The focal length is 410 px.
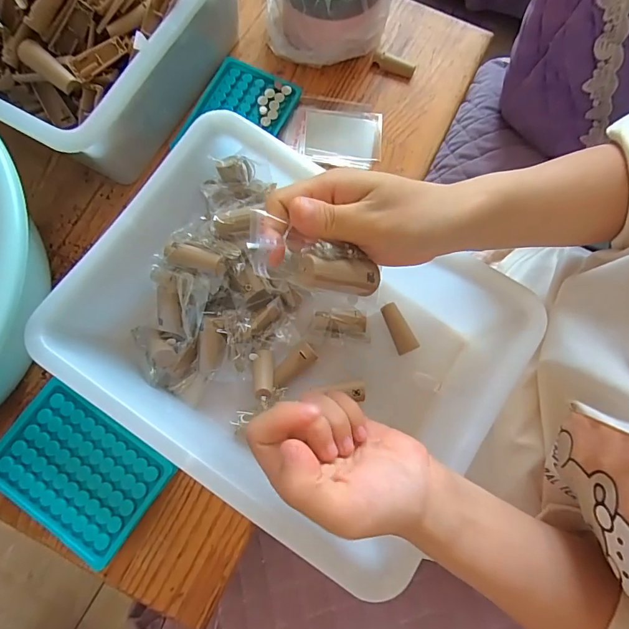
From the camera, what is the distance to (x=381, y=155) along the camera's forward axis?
1.470 feet

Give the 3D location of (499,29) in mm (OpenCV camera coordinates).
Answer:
(495, -761, 1088)

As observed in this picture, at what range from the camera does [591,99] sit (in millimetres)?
434

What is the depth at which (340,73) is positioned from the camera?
0.467 meters

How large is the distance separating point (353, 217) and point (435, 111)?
0.327 m

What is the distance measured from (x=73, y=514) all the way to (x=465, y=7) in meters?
1.369

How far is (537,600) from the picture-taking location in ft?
0.782

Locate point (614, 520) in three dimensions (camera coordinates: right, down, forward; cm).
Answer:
(15.7, 10.8, 21.4)

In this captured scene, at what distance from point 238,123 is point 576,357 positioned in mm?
317

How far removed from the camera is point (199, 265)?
337mm

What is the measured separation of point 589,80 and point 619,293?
292 mm

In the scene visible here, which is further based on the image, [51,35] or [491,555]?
[51,35]

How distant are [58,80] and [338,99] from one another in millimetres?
275

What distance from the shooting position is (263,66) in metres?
0.475

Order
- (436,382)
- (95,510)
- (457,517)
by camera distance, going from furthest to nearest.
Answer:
1. (436,382)
2. (95,510)
3. (457,517)

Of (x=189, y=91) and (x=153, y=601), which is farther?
(x=189, y=91)

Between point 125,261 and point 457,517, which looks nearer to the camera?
point 457,517

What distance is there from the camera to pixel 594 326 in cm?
27.2

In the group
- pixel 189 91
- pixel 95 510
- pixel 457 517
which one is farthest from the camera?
pixel 189 91

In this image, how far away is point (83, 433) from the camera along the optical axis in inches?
13.49

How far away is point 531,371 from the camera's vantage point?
1.034 feet

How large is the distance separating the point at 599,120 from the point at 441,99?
0.174m

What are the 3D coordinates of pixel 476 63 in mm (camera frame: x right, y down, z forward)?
(185, -286, 466)
